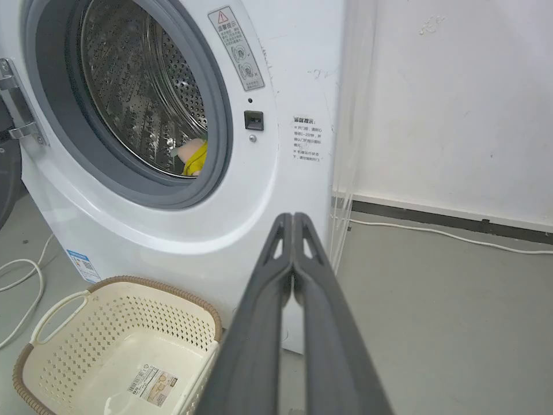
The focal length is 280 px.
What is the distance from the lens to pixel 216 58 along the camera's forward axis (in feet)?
0.99

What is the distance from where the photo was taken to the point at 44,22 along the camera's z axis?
36.7 centimetres

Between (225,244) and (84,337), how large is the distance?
0.37 meters

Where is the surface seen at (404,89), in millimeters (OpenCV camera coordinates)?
(323, -300, 697)

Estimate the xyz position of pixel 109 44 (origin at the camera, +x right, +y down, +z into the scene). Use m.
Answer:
(-0.297, -0.291, 0.497)

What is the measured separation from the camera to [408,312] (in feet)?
2.12

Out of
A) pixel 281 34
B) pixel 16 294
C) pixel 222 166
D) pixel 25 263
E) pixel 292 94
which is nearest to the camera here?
pixel 281 34

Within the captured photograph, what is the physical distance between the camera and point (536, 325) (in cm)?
58.7

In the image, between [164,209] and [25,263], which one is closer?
[164,209]

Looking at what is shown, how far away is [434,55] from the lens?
0.64 metres

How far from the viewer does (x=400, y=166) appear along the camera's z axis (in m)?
0.81

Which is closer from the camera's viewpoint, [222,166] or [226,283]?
[222,166]

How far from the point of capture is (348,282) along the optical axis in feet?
2.38

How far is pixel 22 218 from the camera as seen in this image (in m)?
1.04

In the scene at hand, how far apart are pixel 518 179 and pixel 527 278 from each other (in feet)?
0.84

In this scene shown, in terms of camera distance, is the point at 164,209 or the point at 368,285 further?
the point at 368,285

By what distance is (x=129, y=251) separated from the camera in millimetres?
562

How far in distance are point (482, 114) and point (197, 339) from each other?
32.84 inches

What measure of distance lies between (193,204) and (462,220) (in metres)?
0.78

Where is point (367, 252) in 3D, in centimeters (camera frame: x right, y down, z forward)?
(26.2, 13.1, 80.8)

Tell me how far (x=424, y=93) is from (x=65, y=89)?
0.75m

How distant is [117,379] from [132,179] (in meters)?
0.40

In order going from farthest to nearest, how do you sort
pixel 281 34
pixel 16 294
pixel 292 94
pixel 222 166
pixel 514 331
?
pixel 16 294 > pixel 514 331 > pixel 222 166 > pixel 292 94 > pixel 281 34
